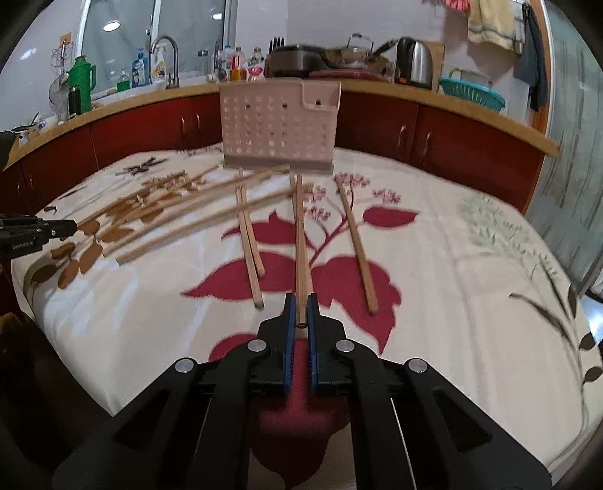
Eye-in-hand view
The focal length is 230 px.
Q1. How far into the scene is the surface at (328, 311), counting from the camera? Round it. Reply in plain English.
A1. 15 centimeters, roughly.

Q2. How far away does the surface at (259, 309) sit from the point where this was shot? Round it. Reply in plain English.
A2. Looks like 15 centimeters.

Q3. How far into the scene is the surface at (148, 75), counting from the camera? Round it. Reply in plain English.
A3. Its depth is about 86 centimeters.

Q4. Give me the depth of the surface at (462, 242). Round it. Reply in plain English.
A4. About 22 centimeters.

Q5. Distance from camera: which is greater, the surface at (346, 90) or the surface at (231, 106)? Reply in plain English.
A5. The surface at (346, 90) is more distant.

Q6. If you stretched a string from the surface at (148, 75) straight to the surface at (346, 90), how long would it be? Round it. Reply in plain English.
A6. I get 117 centimeters.

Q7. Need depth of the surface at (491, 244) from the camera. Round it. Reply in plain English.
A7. 22 centimeters from the camera.

